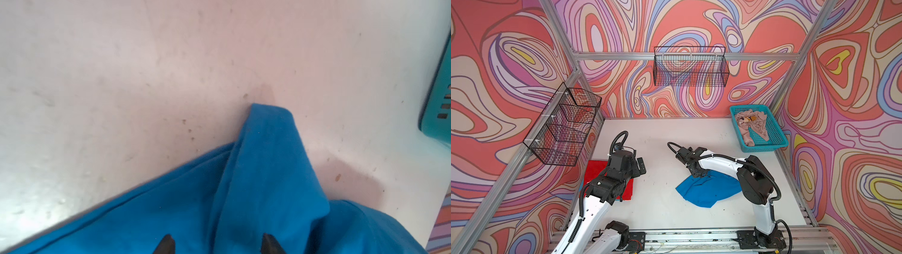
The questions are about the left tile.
Need the vertical delta between the gripper's pointing axis and the rumpled bright blue t-shirt at x=126, y=248 in gripper coordinates. Answer in cm. Round it.
Answer:
Down by 2 cm.
i need the depth for the rumpled bright blue t-shirt at x=126, y=248
Answer in cm. Round it.
Answer:
Roughly 11 cm.
left or right of the jaws: the rumpled bright blue t-shirt at x=126, y=248
Answer:
Left.
